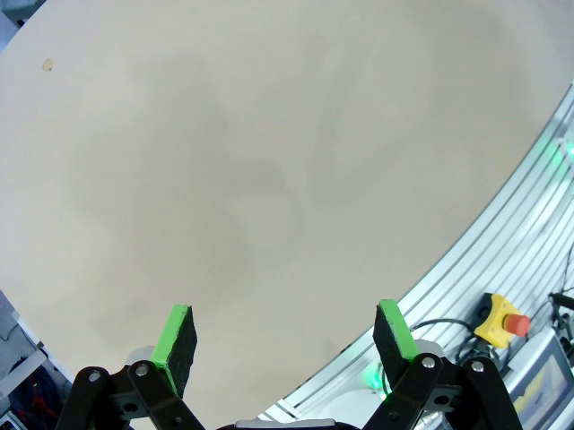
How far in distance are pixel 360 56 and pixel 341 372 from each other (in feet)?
1.545

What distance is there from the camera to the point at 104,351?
326 mm

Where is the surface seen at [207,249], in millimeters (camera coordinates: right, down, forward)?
(-80, 30, 327)

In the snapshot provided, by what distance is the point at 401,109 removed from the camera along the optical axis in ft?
1.090

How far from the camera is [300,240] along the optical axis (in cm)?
33.5

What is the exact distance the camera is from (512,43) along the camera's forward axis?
33.8 centimetres

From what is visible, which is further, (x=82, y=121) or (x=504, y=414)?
(x=82, y=121)

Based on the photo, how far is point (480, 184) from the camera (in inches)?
13.74

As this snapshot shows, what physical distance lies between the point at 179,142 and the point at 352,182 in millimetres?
182

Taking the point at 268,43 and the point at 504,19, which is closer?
the point at 268,43

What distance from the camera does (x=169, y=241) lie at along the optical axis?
32.2 centimetres

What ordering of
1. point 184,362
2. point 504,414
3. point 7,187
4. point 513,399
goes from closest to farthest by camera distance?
1. point 504,414
2. point 184,362
3. point 7,187
4. point 513,399

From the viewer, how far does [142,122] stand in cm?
30.8

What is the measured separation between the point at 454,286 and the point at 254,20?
508 mm

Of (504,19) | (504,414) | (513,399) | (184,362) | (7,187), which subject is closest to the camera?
(504,414)

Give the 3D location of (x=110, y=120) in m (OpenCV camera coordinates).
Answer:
(-0.188, -0.107, 0.305)

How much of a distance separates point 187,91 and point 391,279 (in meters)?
0.300

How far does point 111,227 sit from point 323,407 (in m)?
0.444

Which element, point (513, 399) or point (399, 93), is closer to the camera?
point (399, 93)

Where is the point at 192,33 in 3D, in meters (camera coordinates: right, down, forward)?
(-0.101, -0.203, 0.304)

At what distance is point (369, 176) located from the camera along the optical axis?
1.101 ft

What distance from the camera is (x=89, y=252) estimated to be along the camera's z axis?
1.032 feet

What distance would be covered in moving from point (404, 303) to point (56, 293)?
0.506 metres
